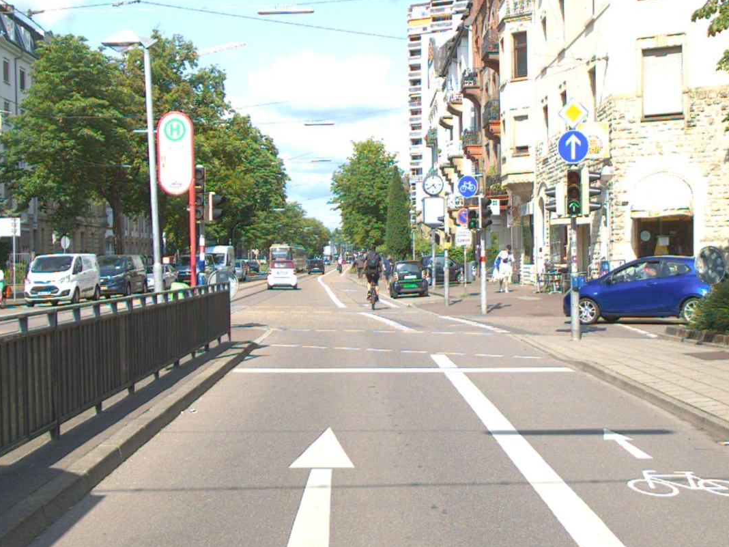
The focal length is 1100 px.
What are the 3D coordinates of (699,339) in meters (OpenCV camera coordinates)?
(5.60, 1.05, 18.38)

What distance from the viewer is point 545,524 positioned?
6.31 m

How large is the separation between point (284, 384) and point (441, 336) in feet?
29.2

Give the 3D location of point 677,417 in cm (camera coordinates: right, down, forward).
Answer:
(307, 135, 1077)

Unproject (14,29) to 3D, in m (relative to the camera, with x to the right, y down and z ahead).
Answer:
(-24.63, -16.41, 77.70)

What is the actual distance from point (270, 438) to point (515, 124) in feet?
131

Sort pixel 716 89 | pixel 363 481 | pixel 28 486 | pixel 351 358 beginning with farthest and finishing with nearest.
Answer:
pixel 716 89 > pixel 351 358 > pixel 363 481 > pixel 28 486

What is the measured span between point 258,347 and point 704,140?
59.6 ft

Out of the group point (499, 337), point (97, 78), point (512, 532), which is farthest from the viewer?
point (97, 78)

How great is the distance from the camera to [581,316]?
2496 cm

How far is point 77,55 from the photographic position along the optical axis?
54.2 meters

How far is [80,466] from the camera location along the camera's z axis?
24.3ft

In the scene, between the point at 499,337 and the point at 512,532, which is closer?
the point at 512,532

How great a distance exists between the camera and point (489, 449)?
8825 mm

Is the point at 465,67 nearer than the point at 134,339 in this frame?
No

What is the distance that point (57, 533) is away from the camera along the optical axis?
6153 millimetres

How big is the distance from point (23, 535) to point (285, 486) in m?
2.02

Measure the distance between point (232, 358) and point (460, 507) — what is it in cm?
904

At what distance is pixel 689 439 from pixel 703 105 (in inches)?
958

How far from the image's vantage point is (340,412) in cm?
1090

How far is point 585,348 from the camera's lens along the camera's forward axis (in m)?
18.3

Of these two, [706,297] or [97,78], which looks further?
[97,78]

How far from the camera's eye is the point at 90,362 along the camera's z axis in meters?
9.45
